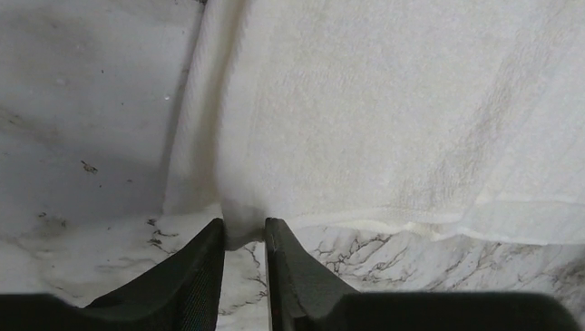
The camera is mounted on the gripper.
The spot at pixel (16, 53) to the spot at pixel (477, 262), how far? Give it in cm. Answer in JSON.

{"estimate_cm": 33.6}

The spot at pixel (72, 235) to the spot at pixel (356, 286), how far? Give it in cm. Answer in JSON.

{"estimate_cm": 17.2}

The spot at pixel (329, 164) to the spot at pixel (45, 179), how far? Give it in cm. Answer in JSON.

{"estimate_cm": 11.1}

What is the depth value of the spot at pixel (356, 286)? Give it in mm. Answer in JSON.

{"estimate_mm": 247}

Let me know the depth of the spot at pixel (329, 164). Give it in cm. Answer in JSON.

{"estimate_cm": 17.7}

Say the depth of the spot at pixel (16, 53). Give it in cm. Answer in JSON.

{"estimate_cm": 10.0}

